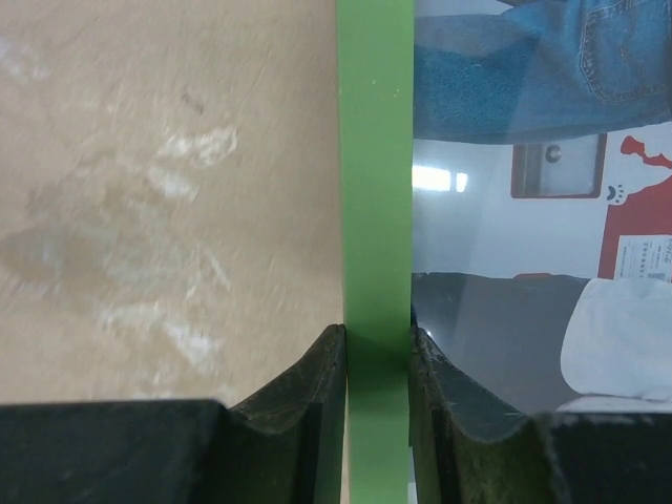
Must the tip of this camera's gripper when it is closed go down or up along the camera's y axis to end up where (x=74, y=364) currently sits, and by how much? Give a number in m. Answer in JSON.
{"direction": "down", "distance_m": 0.023}

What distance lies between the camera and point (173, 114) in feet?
0.613

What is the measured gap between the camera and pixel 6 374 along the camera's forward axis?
221 mm

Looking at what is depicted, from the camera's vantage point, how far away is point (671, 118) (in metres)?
0.151

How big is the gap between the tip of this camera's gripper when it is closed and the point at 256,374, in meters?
0.089

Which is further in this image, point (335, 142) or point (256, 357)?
point (256, 357)

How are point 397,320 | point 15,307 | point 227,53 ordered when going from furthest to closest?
point 15,307 → point 227,53 → point 397,320

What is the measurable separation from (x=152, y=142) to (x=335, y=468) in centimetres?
14.5

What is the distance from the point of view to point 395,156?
0.126 m

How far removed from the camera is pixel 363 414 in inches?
5.64

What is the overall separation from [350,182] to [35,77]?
0.458ft

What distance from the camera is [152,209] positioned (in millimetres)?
197

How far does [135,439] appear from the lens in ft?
0.111

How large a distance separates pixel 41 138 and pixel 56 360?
0.322 feet

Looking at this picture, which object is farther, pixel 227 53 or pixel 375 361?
pixel 227 53

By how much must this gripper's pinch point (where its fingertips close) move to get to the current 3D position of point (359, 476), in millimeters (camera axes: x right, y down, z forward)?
(-6, 47, 4)

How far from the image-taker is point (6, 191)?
0.199 meters

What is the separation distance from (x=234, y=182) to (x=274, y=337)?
71 millimetres

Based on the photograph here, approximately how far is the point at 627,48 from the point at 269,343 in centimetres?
18.4

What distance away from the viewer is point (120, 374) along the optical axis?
0.218 m

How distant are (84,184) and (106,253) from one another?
30 mm

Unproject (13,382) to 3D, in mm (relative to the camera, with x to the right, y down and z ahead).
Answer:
(-146, 60, 222)

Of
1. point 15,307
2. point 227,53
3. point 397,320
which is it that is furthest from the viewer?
point 15,307

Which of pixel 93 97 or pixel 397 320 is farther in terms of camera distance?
pixel 93 97

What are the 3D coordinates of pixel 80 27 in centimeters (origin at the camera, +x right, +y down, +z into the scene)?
(-9.5, -8.4, 18.1)

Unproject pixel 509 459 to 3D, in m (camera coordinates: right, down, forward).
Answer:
(0.016, 0.019, 0.040)

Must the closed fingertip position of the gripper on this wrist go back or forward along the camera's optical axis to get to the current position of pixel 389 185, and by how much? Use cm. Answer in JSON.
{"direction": "back", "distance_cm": 1.9}
